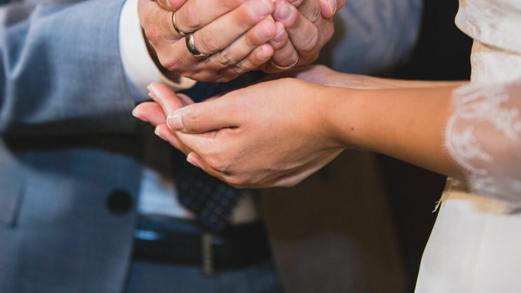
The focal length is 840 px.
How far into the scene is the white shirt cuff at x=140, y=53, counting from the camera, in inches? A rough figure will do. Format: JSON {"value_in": 27}
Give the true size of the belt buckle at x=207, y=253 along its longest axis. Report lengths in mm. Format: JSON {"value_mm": 45}
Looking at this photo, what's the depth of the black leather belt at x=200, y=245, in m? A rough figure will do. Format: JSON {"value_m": 0.85}
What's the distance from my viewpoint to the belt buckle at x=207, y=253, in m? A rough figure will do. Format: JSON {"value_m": 0.84}
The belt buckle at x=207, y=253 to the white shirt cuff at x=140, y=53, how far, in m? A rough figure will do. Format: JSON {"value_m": 0.26}
